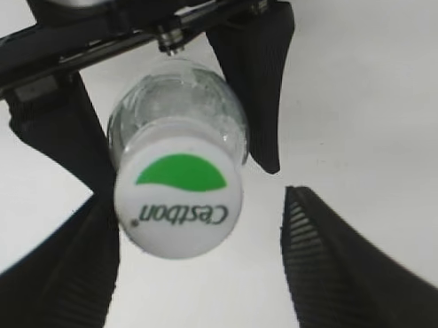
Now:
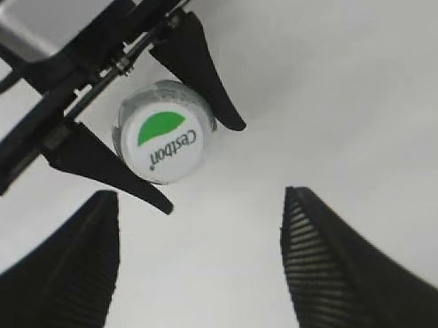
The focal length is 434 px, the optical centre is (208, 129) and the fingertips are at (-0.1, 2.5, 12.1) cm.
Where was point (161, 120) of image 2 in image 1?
[187, 169]
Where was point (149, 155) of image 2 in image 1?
[142, 204]
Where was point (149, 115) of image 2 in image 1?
[175, 152]
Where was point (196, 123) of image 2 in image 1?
[237, 197]
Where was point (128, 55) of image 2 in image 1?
[182, 23]
